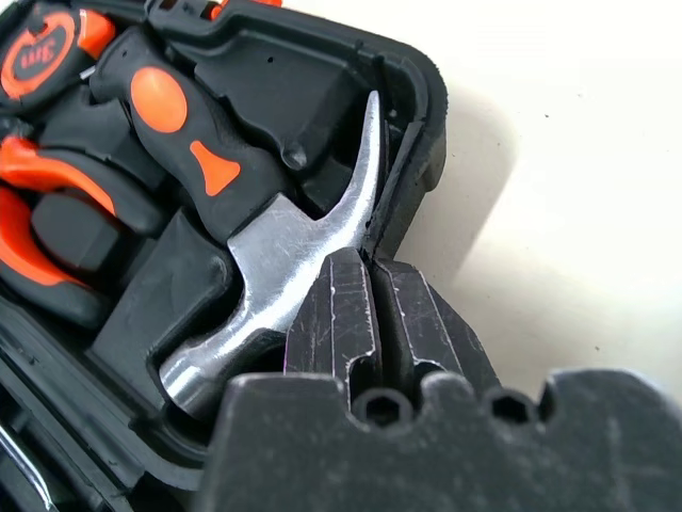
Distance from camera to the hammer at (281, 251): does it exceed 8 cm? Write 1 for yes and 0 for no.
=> 1
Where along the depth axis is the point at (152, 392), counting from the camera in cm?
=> 11.9 cm
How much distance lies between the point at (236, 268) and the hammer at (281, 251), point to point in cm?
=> 1.8 cm
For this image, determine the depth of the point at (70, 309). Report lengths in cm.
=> 14.1 cm
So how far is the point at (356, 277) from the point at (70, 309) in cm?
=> 11.2 cm
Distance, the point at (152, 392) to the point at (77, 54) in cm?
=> 15.3 cm
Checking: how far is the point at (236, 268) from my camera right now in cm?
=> 12.3 cm
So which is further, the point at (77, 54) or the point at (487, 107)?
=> the point at (77, 54)
